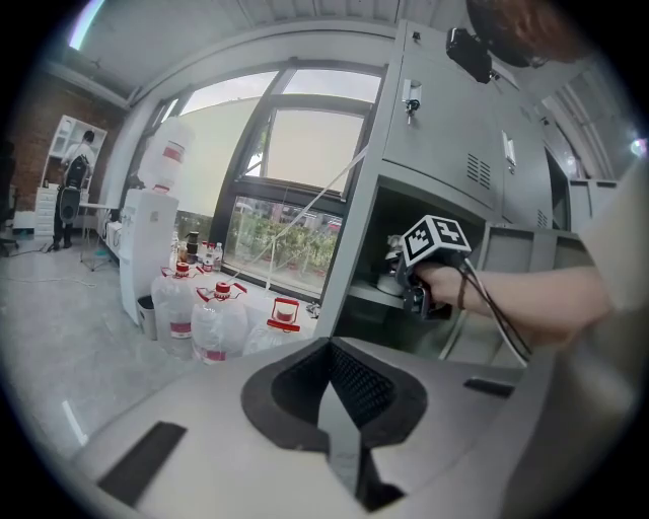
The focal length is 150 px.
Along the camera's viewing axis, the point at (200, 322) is 0.489 m out.
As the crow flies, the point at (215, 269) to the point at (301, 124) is 1.247 m.
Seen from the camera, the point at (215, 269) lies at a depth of 0.928 m.
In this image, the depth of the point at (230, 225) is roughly 1.055 m.
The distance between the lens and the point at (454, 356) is 0.221 m.
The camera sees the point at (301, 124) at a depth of 0.930 m.
